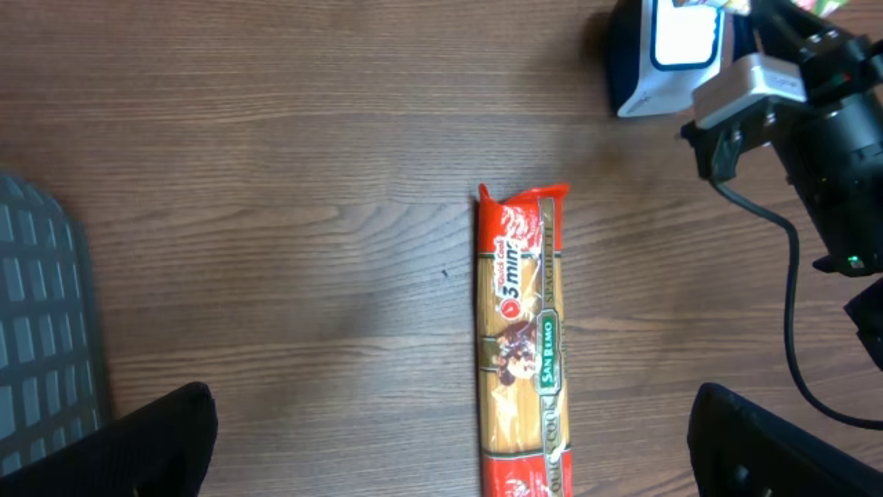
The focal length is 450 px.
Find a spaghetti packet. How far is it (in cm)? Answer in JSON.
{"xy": [522, 384], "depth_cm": 40.4}
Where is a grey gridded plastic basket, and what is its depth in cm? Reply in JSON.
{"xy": [53, 378], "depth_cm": 28.5}
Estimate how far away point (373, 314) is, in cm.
42.0
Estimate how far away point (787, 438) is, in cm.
7.1
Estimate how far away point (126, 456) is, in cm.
6.7
